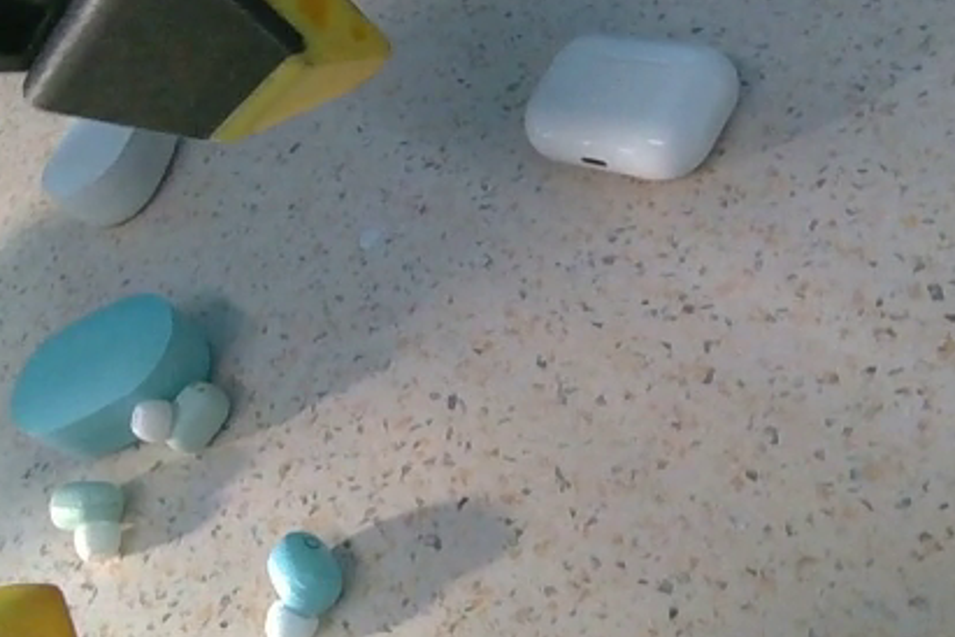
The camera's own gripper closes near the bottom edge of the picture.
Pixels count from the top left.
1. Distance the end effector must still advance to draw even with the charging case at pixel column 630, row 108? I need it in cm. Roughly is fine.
18 cm.
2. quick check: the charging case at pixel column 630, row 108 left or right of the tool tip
Right.
